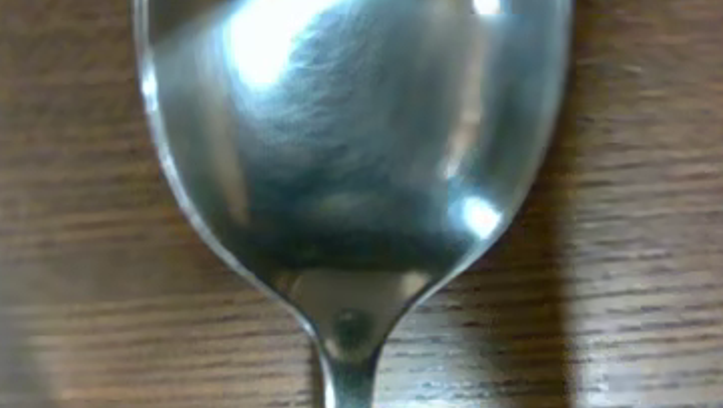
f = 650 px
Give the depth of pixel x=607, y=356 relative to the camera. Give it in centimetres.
9.1 cm
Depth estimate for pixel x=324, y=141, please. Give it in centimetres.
7.2 cm
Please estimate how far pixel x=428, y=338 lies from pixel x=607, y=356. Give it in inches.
1.0 in
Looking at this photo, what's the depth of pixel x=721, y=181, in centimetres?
8.3 cm
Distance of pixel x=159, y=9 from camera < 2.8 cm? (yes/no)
No
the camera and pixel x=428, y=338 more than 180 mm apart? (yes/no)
No
